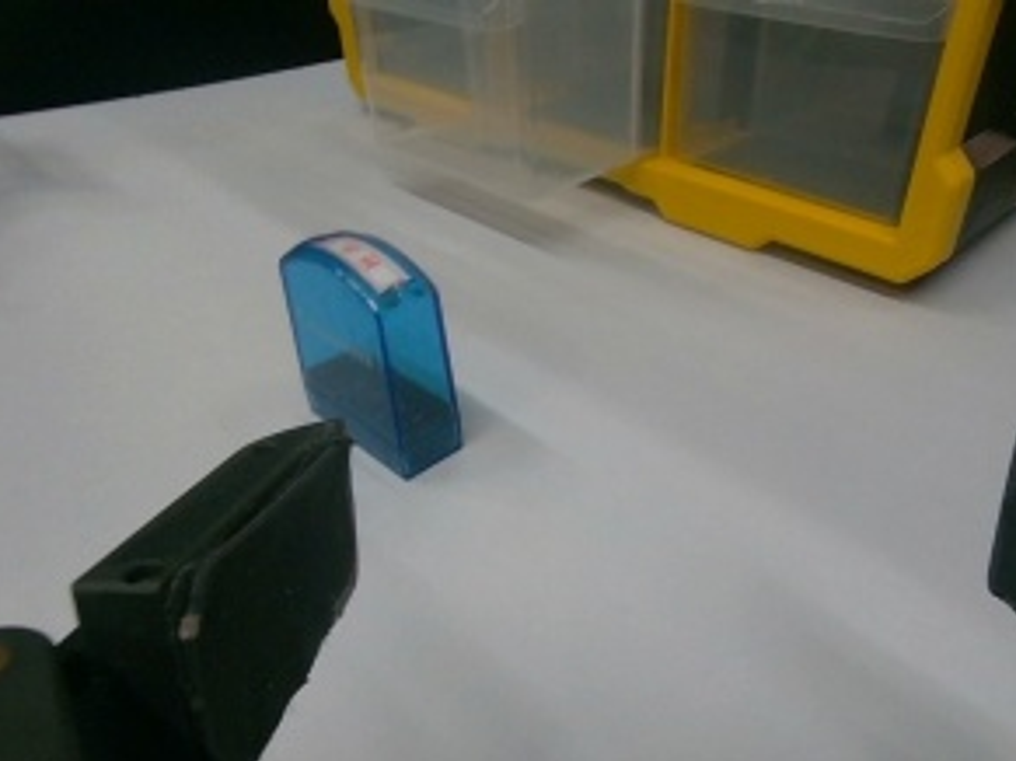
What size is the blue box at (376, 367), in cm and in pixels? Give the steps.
Actual span ≈ 6.6 cm
Endpoints: (348, 233), (398, 472)
Span in pixels = √((398 − 348)² + (472 − 233)²) = 244 px
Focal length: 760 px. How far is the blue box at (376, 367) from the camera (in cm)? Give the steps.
Depth = focal length × actual span ÷ span in pixels = 760 × 6.6 ÷ 244 = 20.6 cm
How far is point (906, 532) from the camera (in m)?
0.20
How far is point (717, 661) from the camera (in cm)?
16.6
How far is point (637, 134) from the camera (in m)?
0.34
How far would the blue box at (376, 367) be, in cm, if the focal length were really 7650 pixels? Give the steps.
Depth = focal length × actual span ÷ span in pixels = 7650 × 6.6 ÷ 244 = 206.9 cm
